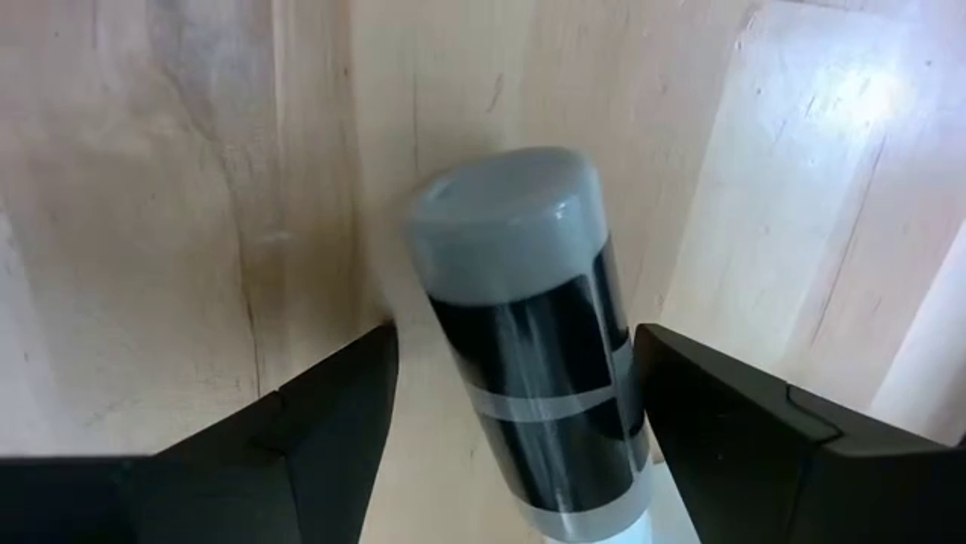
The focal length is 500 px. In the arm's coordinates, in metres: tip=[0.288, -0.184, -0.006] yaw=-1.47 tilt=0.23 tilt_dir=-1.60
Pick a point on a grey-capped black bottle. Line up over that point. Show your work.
Grey-capped black bottle: at (527, 363)
Going straight down, the gripper lands at: (530, 353)
Gap right in the picture ≈ -0.010 m
Gap up in the picture ≈ 0.014 m, after correcting for the viewing angle (in raw pixels, the point is below the landing spot)
Picture right, in the arm's axes = (cos(yaw), sin(yaw)) = (cos(-1.47), sin(-1.47)) = (0.101, -0.995)
Picture up, in the arm's axes = (-sin(yaw), cos(yaw)) = (0.995, 0.101)
Move = gap right × picture right + gap up × picture up = -0.010 × (0.101, -0.995) + 0.014 × (0.995, 0.101) = (0.013, 0.011) m
Target = tip + move = (0.288, -0.184) + (0.013, 0.011) = (0.301, -0.173) m
Distance to move = √(0.013² + 0.011²) = 0.017 m
Lined up already (within 0.02 m)? 0.017 < 0.02, so yes
